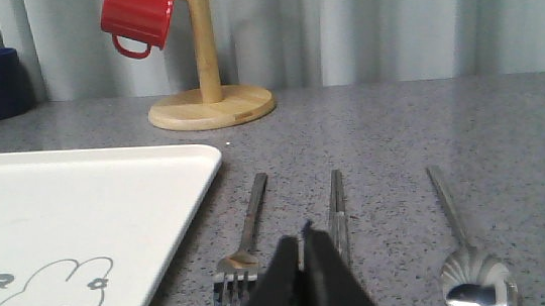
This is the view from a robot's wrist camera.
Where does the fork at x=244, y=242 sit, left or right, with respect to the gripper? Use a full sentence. Measured against the claw, the fork at x=244, y=242 lies left.
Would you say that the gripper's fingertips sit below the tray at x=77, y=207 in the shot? Yes.
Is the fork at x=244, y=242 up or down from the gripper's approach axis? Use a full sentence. In the gripper frame, the vertical direction toward the fork at x=244, y=242 is down.
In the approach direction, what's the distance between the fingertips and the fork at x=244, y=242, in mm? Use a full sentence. In the pointing direction, the distance still to close between the jaws and the fork at x=244, y=242 is 177 mm.
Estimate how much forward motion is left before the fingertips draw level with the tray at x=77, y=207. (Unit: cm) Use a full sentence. The forward distance from the fingertips along the tool axis to the tray at x=77, y=207 is 24.2 cm.
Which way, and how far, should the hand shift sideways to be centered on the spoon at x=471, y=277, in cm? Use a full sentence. Compared with the fingertips, the spoon at x=471, y=277 sits off to the side by 9.1 cm to the right.
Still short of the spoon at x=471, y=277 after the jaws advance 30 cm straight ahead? no
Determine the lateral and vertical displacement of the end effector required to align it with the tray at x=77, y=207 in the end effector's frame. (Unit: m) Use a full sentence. The alignment correction needed for the tray at x=77, y=207 in the tool frame is 0.173 m to the left and 0.117 m down.
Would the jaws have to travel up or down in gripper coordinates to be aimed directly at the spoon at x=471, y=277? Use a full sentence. In the end effector's frame, the vertical direction toward the spoon at x=471, y=277 is down.
